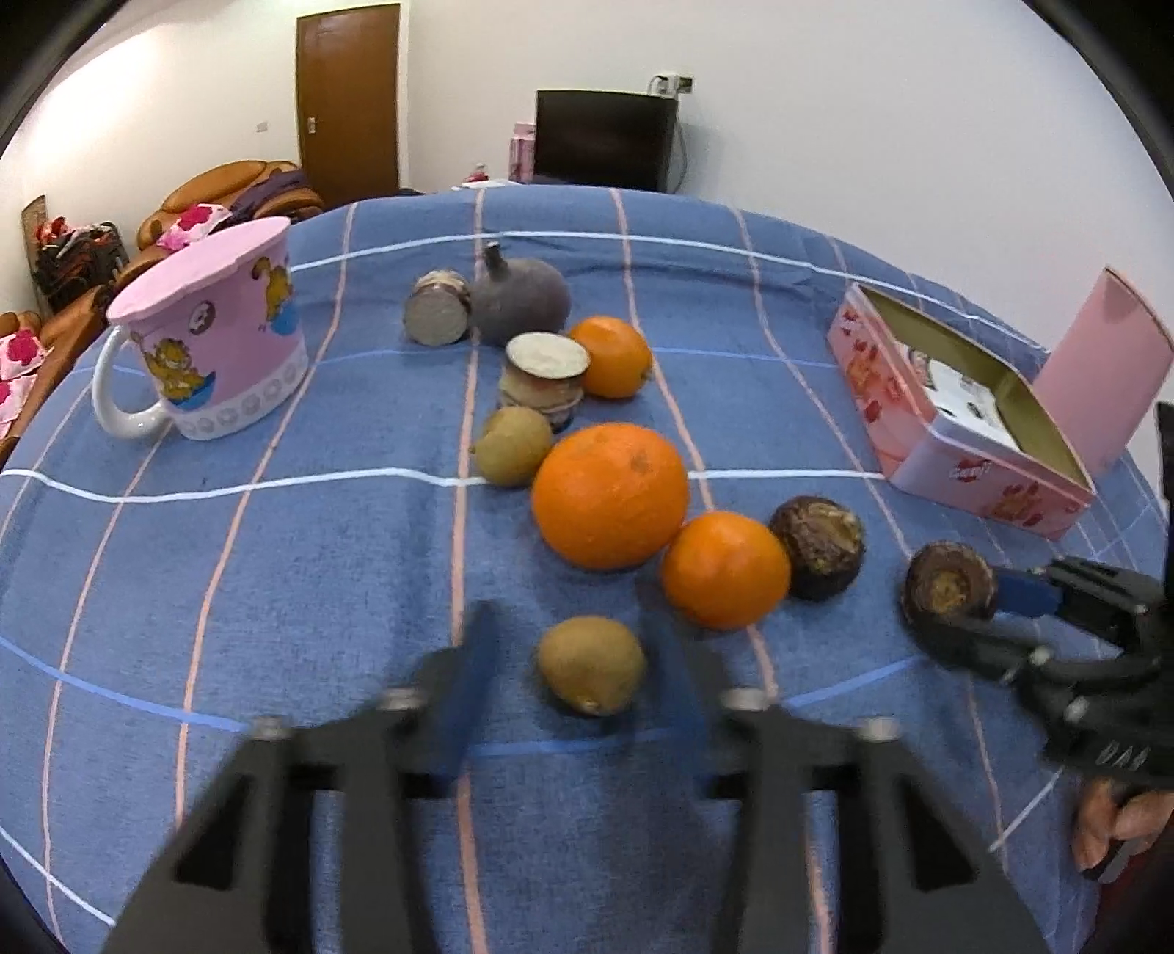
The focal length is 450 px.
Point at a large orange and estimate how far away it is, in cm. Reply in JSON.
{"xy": [608, 494], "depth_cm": 11.5}
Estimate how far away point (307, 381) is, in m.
0.193
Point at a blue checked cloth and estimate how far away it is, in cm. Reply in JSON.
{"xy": [220, 587], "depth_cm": 11.5}
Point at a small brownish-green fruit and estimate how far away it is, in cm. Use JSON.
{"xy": [592, 663], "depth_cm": 10.0}
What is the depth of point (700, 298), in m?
0.254
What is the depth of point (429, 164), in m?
2.681
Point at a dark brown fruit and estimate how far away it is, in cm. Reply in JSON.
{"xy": [948, 587], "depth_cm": 11.9}
